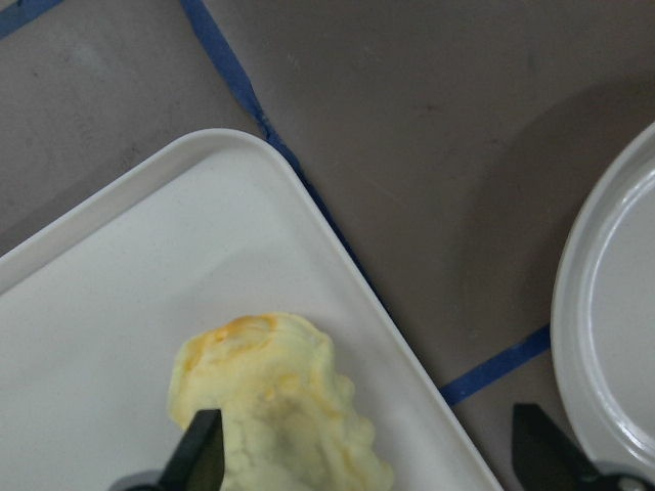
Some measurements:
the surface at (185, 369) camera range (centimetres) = 18
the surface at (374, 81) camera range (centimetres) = 20
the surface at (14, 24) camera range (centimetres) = 20
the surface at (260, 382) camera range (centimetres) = 17
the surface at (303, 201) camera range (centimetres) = 20
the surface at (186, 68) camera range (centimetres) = 20
